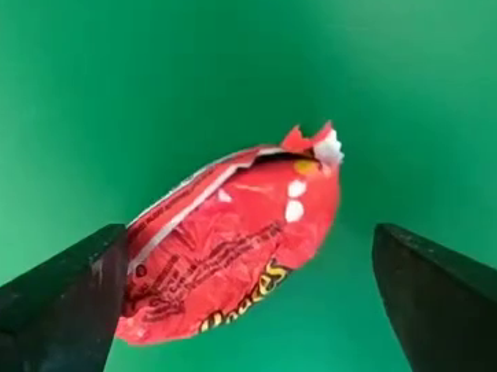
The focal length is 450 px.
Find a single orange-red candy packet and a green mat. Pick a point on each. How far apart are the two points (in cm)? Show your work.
Single orange-red candy packet: at (229, 251), depth ≈ 10.2 cm
Green mat: at (51, 45), depth ≈ 10.7 cm
Offset across the image ≈ 6.5 cm
Depth offset = 10.7 - 10.2 = 0.5 cm
Straight-line distance = √(offset across the image² + depth offset²) = √(6.5² + 0.5²) = 6.5 cm
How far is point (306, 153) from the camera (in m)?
0.10
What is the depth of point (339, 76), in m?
0.10
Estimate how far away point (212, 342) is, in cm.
13.3
